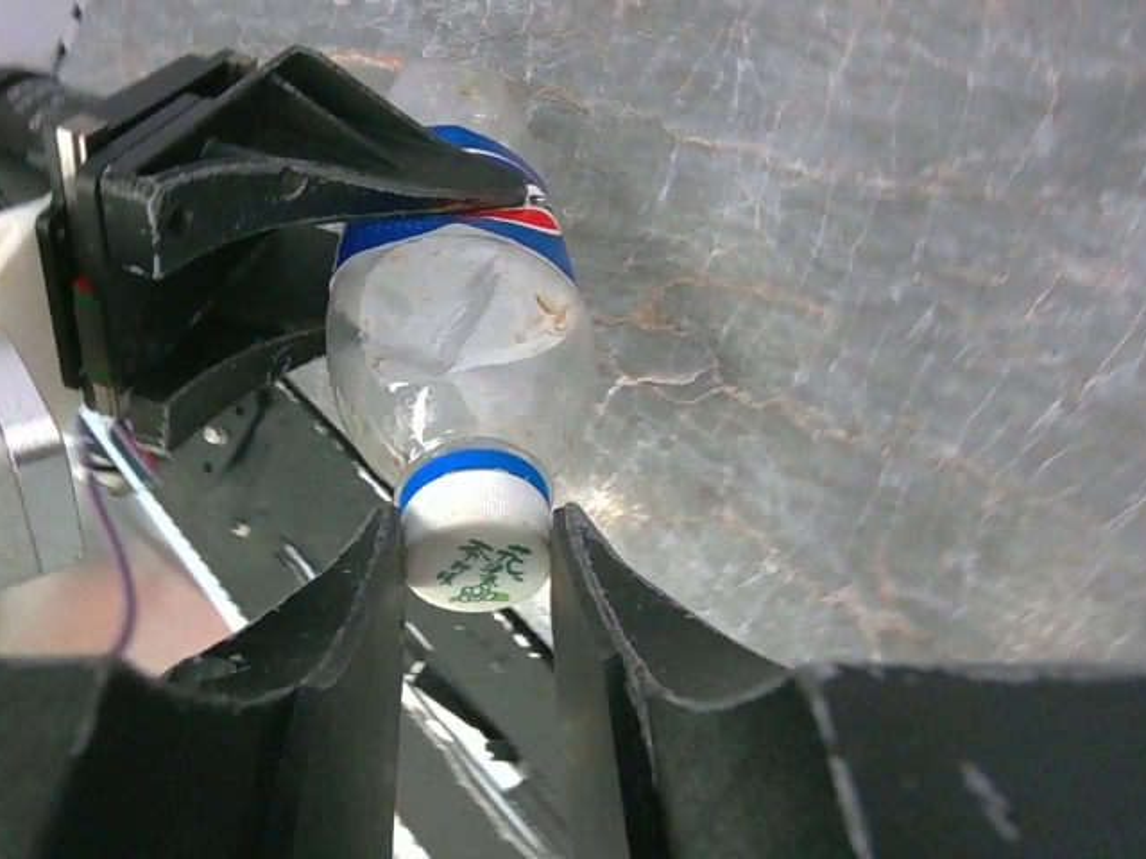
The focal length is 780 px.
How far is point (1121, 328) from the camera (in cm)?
23.4
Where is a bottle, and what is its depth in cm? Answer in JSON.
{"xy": [459, 330], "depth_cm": 18.0}
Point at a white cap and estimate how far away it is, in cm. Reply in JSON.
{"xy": [475, 514], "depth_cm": 14.0}
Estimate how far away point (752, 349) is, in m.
0.291
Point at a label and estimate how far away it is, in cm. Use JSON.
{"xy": [523, 224], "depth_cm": 22.0}
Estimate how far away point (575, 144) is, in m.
0.331
